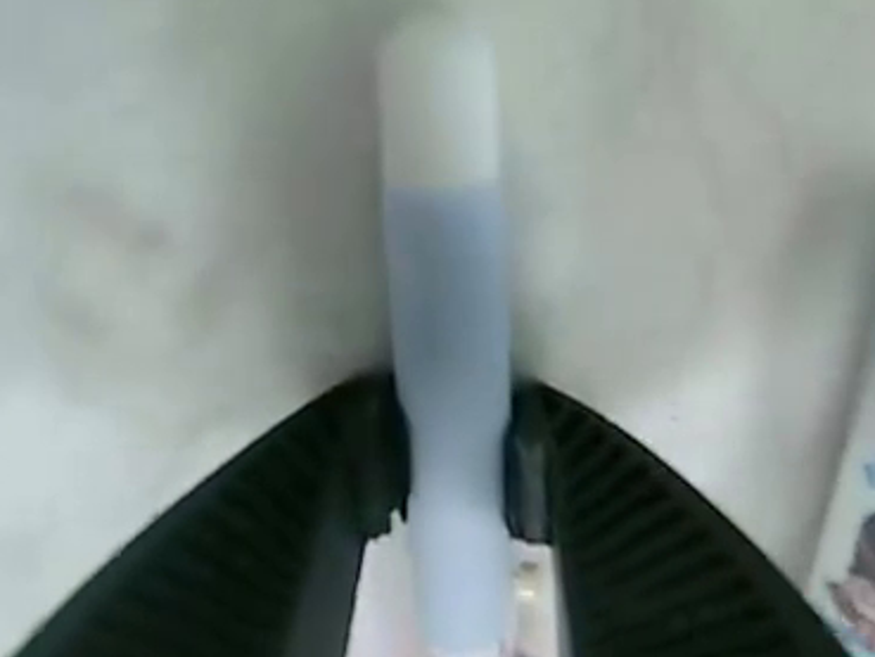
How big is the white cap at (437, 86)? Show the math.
Physical span ≈ 1.9 cm
Opposite edges: (434, 15), (443, 185)
Apparent span = √((443 - 434)² + (185 - 15)²) = 170 px
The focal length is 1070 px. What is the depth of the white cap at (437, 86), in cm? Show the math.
Distance from the camera = focal length × physical span / apparent span = 1070 × 1.9 / 170 = 12.0 cm
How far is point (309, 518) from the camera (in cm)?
10.7
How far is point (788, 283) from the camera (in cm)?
14.5
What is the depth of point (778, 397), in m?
0.15
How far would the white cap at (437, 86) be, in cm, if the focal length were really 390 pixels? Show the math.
Distance from the camera = focal length × physical span / apparent span = 390 × 1.9 / 170 = 4.4 cm
